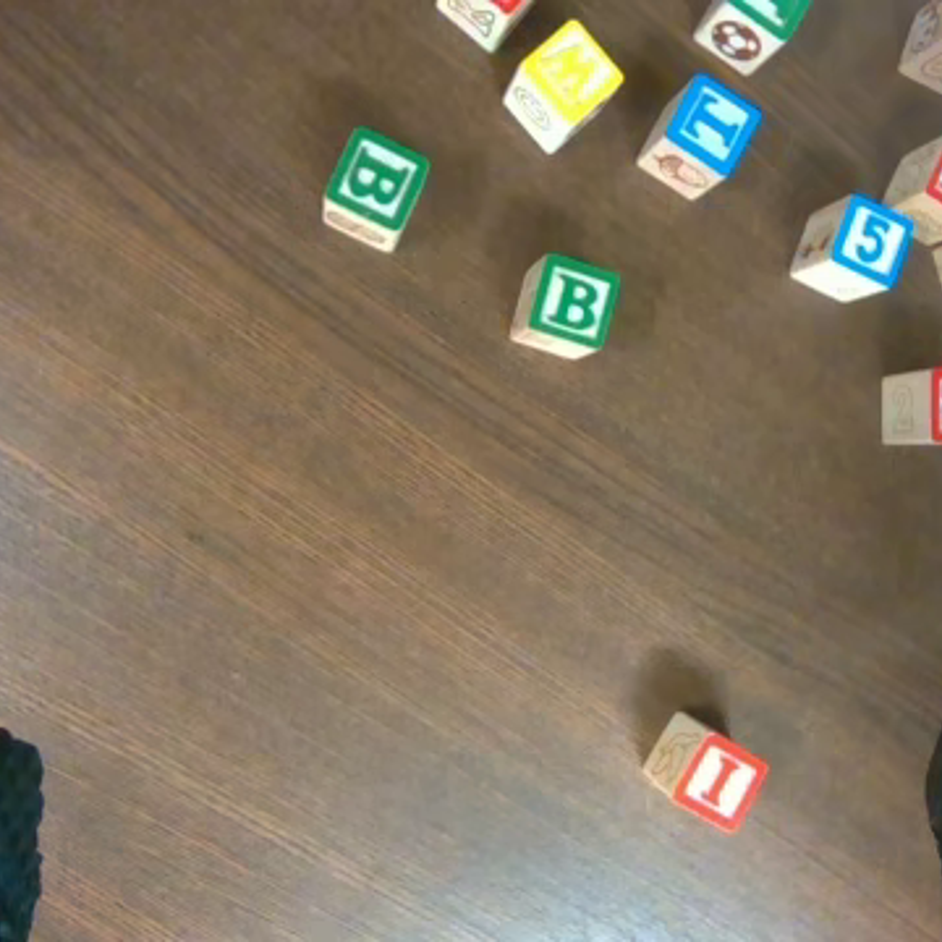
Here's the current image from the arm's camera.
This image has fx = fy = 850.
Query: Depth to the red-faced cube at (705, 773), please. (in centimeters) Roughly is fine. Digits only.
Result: 33
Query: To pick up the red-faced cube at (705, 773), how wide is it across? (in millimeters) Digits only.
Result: 42
